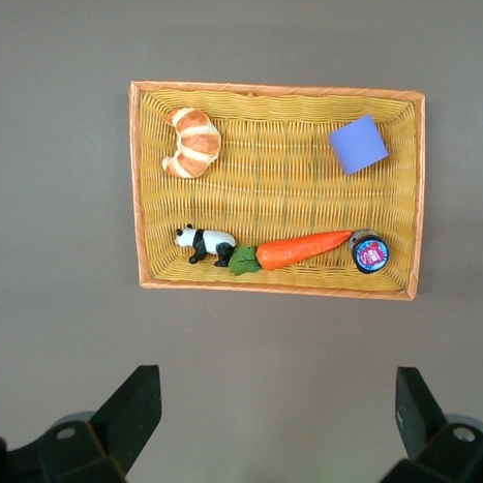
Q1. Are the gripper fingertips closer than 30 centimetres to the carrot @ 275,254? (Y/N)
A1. N.

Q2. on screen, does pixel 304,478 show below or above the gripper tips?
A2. Below.

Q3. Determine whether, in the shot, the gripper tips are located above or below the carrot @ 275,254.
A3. Below.

